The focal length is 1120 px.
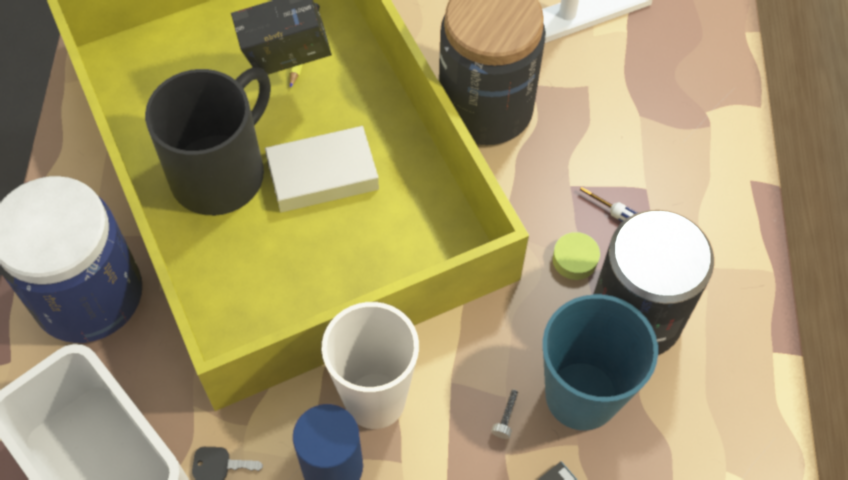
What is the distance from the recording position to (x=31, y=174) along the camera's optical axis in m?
0.939

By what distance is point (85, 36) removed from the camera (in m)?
0.992

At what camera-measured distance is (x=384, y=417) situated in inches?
31.82

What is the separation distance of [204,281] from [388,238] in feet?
0.496

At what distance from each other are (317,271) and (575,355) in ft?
0.705

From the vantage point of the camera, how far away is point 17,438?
2.605 feet

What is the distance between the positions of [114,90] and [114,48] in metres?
0.046

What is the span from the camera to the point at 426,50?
1.003 m

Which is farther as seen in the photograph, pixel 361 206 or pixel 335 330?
pixel 361 206

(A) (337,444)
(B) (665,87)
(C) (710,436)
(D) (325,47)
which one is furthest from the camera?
(B) (665,87)

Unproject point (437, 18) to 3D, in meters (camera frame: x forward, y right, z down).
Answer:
(1.020, 0.012, -0.202)

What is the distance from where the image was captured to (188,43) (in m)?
1.001

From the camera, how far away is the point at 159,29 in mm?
1008

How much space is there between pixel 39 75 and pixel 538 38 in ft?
4.174

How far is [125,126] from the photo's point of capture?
3.145ft

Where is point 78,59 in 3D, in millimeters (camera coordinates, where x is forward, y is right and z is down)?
(903, -279, -146)

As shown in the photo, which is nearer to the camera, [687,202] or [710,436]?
[710,436]

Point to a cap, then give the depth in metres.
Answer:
(576, 256), 0.891 metres
